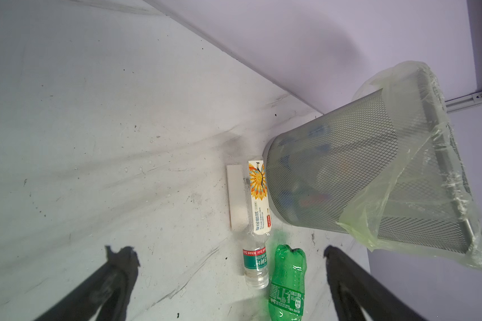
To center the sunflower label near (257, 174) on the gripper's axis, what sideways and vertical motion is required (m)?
Right: 0.042m; down: 0.098m.
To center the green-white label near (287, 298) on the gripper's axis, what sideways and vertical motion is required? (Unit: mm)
Right: 94mm; down: 280mm.
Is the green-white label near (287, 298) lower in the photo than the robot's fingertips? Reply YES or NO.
YES.
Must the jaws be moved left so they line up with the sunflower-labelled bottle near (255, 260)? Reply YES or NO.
NO.
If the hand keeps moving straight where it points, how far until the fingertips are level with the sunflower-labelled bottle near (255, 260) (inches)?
Approximately 5.5in.
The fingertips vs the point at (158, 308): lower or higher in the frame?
Higher.
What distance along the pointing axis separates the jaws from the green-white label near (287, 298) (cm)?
Approximately 12.4cm.
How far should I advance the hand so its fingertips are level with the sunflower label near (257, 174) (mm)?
Approximately 215mm.
